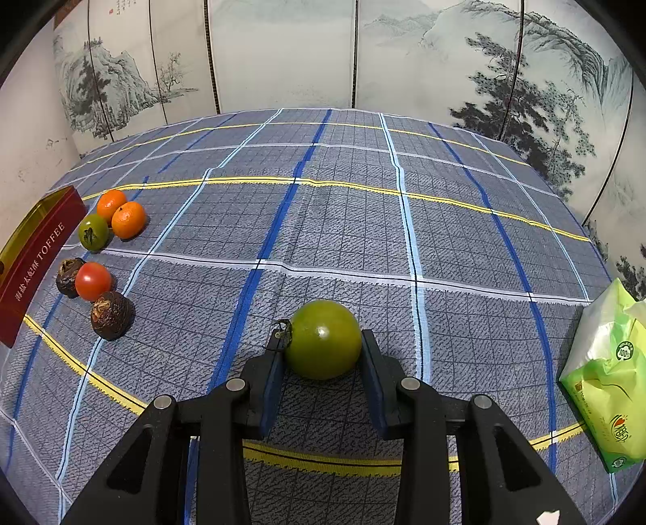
If this scene were split into depth-ordered layers for compositing, would the layer for the tangerine at (128, 219) sit below the layer for the green tomato at (324, 349)?
(a) yes
(b) no
(a)
If the robot shifts sideways to the camera's right, does it go away from or toward the tangerine at (128, 219)?
(a) away from
(b) toward
(a)
Suppose each object is pasted where the other one was. Is the tangerine at (128, 219) now to the left or right of the green tomato at (324, 349)?
(a) left
(b) right
(b)
If both were identical tools, which would look larger to this wrist camera, the green tomato at (324, 349) or the tangerine at (128, 219)?
(a) the tangerine
(b) the green tomato
(b)
